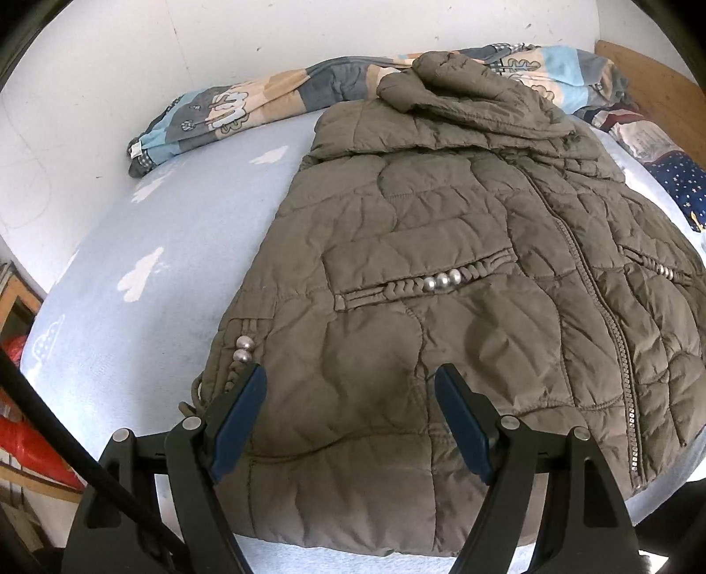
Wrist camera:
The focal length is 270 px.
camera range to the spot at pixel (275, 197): 32.7 cm
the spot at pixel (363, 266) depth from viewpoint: 18.5 cm
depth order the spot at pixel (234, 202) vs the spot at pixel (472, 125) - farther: the spot at pixel (234, 202)
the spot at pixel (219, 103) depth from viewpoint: 59.2 cm
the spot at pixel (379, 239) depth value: 19.8 cm
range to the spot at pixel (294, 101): 57.1 cm
